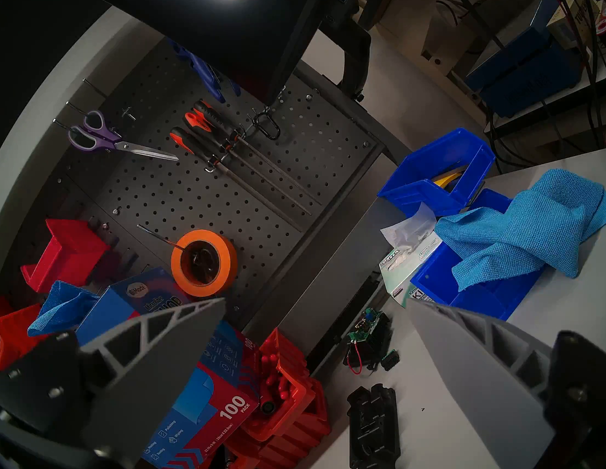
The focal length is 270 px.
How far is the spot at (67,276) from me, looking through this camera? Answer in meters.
Around 0.405 meters.

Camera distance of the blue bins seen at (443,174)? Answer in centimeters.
43.4 centimeters, roughly.

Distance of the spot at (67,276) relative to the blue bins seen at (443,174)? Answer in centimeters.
Somewhere around 66.6 centimeters.

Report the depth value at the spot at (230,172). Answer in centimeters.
The spot at (230,172) sits about 49.1 centimeters away.

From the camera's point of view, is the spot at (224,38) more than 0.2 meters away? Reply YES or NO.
YES

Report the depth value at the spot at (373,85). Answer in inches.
26.4 inches from the camera.

